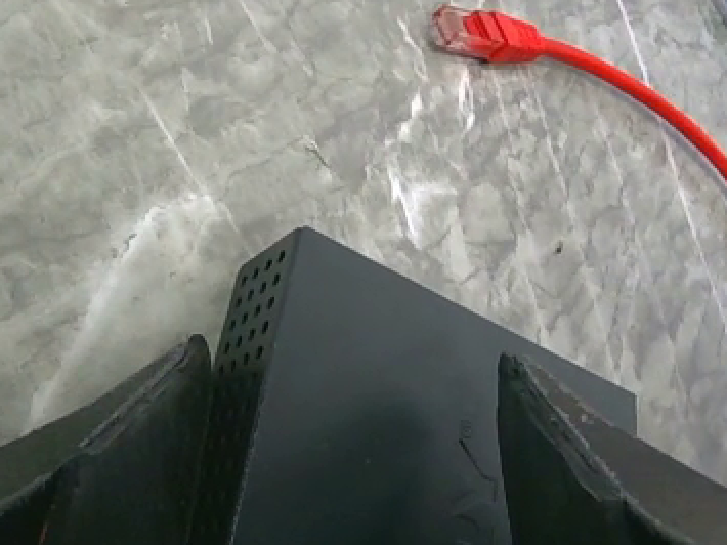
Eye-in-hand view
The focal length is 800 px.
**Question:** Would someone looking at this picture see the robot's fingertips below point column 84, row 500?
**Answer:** No.

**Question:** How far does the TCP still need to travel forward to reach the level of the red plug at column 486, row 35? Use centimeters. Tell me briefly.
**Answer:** Roughly 13.1 centimetres.

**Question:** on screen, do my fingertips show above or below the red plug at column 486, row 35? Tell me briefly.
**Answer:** In the image, the fingertips are below the red plug at column 486, row 35.

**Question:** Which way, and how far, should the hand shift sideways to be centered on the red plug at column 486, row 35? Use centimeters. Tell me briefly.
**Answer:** Probably 3.5 centimetres to the right.

